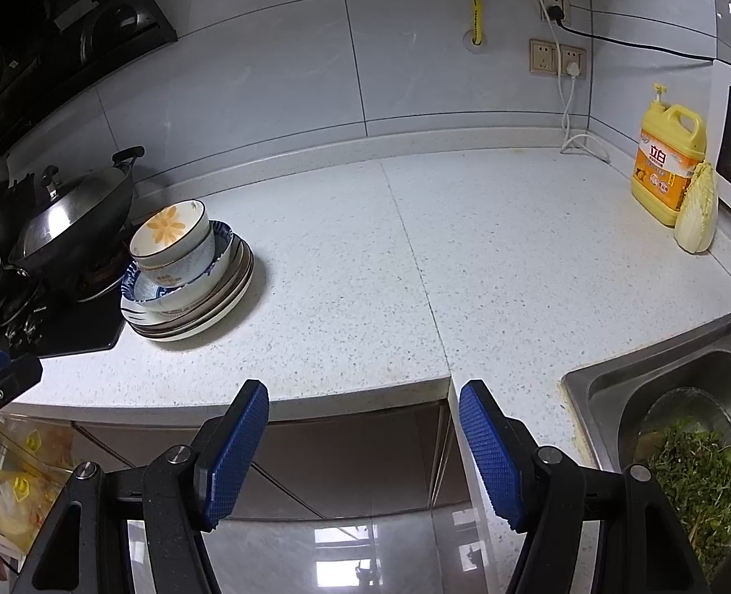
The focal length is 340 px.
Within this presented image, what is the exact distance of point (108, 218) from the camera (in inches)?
17.91

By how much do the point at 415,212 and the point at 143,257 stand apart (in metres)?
0.390

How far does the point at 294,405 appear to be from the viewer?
1.040ft

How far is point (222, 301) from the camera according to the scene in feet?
1.227

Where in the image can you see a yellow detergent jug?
[667,168]

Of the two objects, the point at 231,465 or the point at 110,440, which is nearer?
the point at 231,465

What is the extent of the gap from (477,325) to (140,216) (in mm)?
805

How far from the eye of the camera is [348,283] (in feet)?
1.374

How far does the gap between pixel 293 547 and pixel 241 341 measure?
805mm

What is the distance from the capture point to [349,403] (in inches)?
12.51

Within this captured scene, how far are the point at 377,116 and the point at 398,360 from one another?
1.778ft

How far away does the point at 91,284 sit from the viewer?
501 millimetres

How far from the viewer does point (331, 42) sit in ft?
1.750

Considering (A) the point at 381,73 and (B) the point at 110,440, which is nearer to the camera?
(B) the point at 110,440

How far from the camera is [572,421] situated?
250 millimetres

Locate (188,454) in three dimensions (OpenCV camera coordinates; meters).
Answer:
(-0.044, 0.039, 0.071)

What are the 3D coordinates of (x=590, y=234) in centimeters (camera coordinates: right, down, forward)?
(34.2, -9.4, 43.6)

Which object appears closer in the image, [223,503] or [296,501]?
[223,503]

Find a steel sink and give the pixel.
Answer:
(692, 368)
